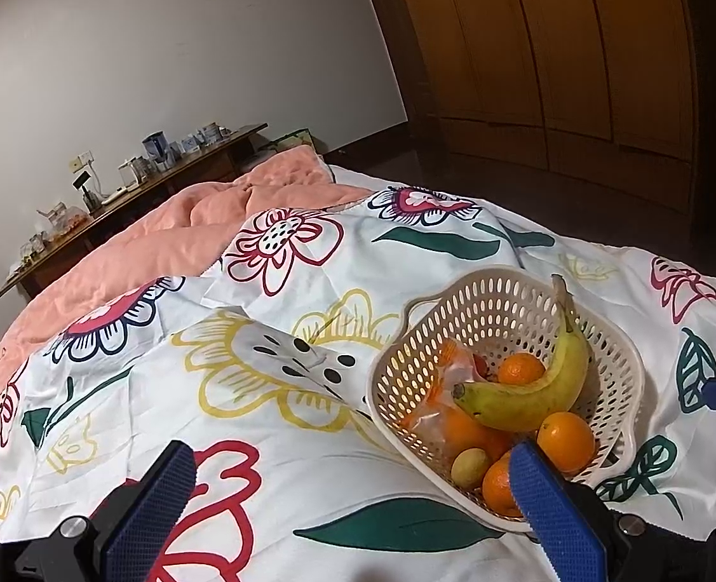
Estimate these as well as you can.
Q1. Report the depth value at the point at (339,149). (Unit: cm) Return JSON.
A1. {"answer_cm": 310.3}

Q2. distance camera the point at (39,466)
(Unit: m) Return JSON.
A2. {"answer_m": 0.245}

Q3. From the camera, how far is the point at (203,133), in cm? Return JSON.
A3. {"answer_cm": 243.1}

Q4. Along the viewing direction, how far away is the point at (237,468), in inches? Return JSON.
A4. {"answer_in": 7.4}

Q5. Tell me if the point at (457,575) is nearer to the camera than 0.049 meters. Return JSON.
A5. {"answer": false}

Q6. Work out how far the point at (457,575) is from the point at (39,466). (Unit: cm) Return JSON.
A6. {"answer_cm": 36.3}

